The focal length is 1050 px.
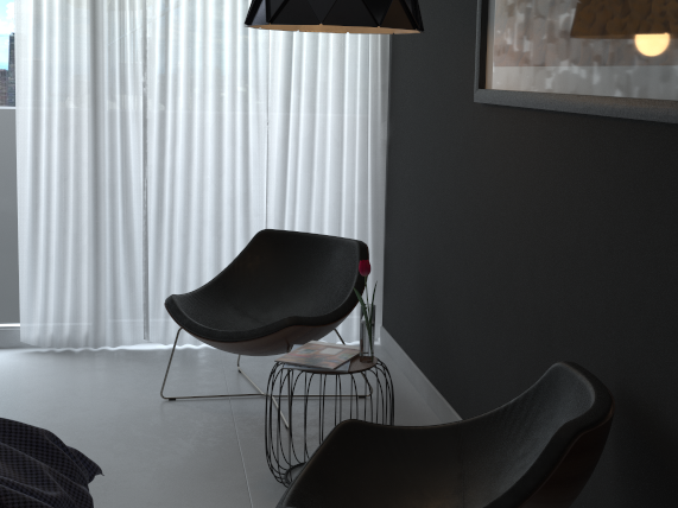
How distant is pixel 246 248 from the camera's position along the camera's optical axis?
492 cm

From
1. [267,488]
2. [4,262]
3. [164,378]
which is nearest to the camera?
[267,488]

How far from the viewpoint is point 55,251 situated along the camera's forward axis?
5.30 m

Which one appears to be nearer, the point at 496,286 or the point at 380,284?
the point at 496,286

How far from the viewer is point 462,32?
13.4ft

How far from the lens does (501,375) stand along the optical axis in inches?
143

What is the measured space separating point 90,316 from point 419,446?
2860mm

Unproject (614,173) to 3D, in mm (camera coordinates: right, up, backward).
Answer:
(716, 208, -2698)

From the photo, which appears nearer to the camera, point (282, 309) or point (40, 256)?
point (282, 309)

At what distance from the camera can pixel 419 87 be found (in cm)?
476

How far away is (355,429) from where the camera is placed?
9.65 feet

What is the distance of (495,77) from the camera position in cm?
365

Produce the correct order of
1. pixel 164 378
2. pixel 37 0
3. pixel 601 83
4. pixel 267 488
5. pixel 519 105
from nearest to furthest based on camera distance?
pixel 601 83, pixel 519 105, pixel 267 488, pixel 164 378, pixel 37 0

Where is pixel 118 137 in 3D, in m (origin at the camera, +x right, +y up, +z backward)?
(-1.10, 0.58, -5.25)

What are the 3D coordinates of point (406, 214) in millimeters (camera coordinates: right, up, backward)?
(326, 192, -5033)

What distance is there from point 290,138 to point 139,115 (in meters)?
0.76

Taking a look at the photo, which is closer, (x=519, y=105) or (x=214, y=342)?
(x=519, y=105)

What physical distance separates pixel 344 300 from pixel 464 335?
61 cm

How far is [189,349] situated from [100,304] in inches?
19.8

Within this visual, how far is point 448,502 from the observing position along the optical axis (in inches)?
109

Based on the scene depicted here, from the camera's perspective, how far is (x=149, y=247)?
536 centimetres

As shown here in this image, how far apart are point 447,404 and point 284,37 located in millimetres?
2098

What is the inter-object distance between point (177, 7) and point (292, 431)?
221cm
